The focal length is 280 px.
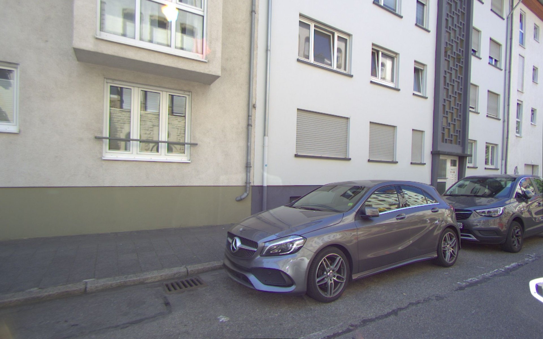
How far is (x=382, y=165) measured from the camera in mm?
10824

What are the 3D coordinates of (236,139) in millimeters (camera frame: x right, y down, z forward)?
(-997, -822, 7499)

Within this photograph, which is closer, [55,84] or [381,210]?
[381,210]

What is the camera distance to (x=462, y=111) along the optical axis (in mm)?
13772

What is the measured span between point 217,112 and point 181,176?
181 cm

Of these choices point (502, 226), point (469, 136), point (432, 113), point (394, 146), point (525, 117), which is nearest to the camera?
point (502, 226)

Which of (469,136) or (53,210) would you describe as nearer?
(53,210)

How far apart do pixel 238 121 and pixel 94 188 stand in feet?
12.0

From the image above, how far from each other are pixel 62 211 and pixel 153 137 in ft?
7.68

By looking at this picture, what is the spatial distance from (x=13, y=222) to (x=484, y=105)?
20.3 meters

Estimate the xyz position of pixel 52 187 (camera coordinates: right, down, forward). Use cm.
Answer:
(-444, 30, 559)

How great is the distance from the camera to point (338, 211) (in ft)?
11.7

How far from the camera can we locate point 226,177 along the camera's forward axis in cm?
739

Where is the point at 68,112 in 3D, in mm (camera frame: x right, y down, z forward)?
(-4172, -1149, 5651)

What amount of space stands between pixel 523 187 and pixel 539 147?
20018mm

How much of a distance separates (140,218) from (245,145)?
3081mm

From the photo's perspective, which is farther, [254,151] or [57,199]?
[254,151]

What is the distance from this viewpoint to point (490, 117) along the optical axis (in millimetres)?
15938

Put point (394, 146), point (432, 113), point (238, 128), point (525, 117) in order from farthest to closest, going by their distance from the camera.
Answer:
point (525, 117)
point (432, 113)
point (394, 146)
point (238, 128)

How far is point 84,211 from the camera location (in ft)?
19.3

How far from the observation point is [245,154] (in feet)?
24.8

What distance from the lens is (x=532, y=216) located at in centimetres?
618

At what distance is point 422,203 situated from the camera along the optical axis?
4.58 metres
